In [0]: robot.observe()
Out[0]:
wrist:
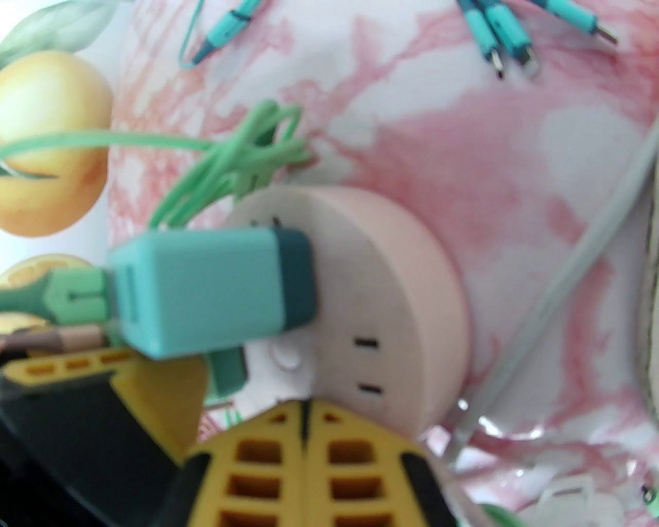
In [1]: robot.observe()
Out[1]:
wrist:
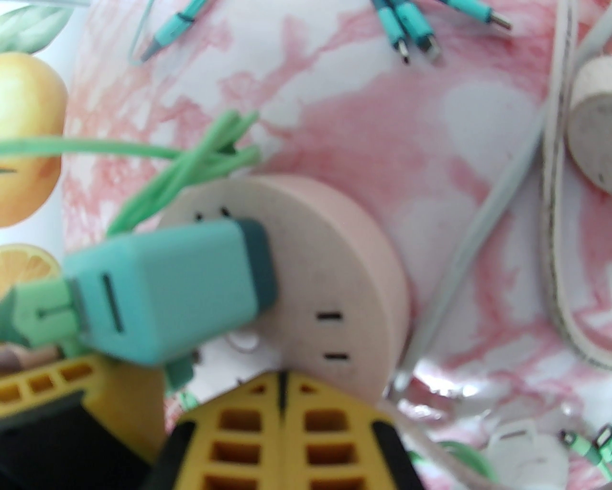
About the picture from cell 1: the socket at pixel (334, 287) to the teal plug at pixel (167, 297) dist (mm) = 39
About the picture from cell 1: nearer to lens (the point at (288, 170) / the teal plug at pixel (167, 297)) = teal plug at pixel (167, 297)
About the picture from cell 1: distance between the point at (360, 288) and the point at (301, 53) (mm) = 93
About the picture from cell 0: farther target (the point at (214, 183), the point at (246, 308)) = point at (214, 183)
